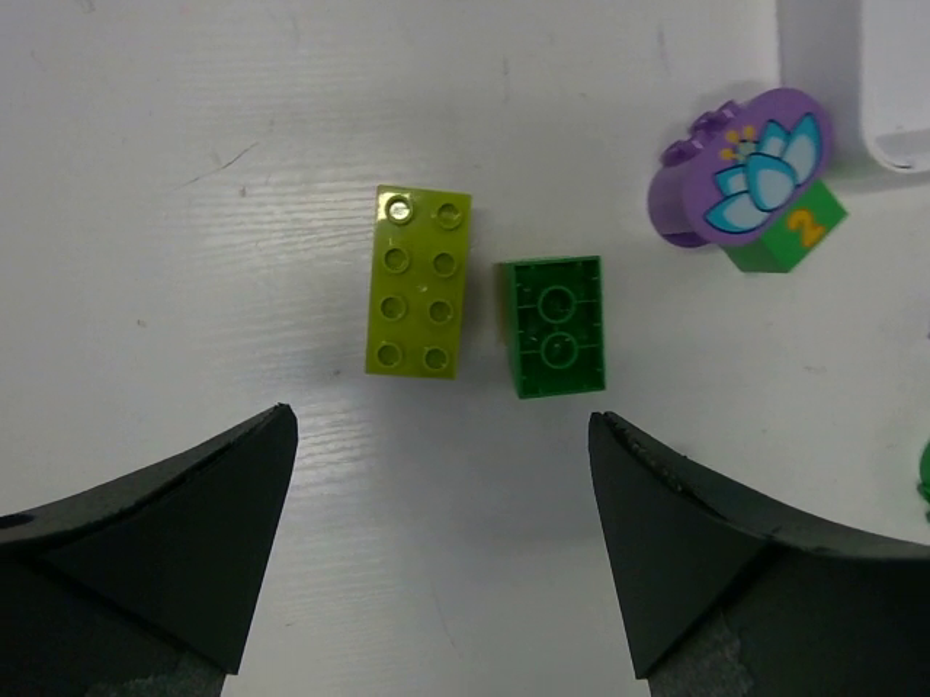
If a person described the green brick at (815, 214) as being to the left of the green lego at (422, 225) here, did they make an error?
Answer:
yes
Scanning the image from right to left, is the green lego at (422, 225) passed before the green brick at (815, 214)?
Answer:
no
